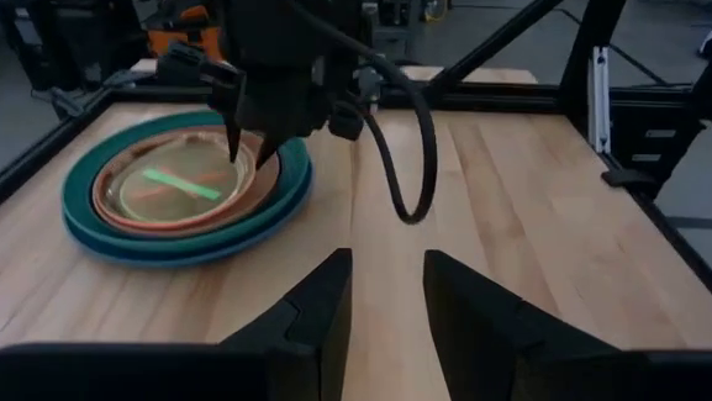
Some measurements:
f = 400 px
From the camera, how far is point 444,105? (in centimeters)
Looks like 64.2 cm.
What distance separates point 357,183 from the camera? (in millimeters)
The depth is 486 mm.
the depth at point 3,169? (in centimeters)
Roughly 46.8 cm from the viewpoint.
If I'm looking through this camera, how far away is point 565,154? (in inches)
Depth: 21.6 in.
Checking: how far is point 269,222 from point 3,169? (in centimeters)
34.4 cm or so.
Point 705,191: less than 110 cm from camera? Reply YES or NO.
NO
